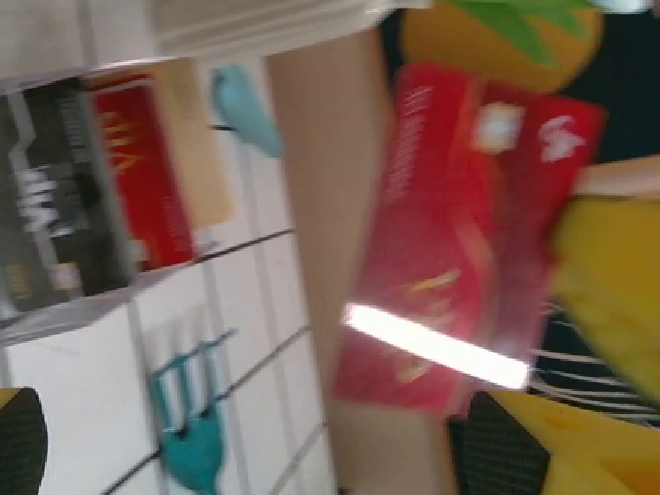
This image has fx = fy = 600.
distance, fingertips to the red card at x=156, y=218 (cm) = 18.9
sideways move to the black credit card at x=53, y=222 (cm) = 8.3 left
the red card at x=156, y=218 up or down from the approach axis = down
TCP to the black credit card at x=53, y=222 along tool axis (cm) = 14.9
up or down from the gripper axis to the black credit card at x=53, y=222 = down
